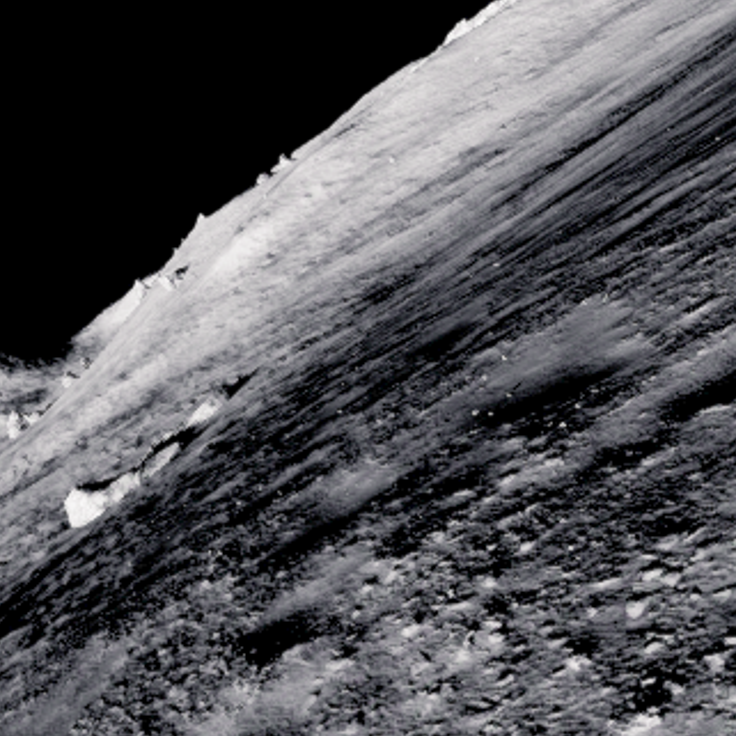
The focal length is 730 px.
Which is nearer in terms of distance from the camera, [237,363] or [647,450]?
[647,450]

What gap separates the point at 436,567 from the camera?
9.88ft

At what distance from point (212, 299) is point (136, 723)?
71.2 metres

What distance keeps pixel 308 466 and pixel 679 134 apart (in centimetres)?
761

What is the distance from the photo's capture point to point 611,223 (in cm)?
773

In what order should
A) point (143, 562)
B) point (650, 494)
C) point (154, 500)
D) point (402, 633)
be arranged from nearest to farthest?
point (650, 494), point (402, 633), point (143, 562), point (154, 500)

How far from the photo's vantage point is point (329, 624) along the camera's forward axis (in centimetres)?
322

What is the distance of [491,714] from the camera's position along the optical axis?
1917 mm

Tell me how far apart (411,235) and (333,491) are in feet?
119

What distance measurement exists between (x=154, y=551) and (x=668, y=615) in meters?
7.49

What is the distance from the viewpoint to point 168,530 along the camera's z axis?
9.18m

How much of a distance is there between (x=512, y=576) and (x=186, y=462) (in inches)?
708

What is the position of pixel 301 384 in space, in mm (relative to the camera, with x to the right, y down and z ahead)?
(-1459, 456, 16823)

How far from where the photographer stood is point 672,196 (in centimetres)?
682

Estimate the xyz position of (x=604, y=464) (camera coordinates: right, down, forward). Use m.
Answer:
(0.95, 0.39, 2.85)

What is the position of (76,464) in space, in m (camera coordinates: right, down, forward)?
(-18.05, 6.28, 46.77)

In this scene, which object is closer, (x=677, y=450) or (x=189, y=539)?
(x=677, y=450)

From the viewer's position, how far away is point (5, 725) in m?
5.46

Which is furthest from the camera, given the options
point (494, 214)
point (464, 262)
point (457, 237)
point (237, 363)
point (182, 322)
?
point (182, 322)

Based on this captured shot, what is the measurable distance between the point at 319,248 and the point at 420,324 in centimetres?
4947

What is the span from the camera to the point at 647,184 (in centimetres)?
845

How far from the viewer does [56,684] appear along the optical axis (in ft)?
18.3
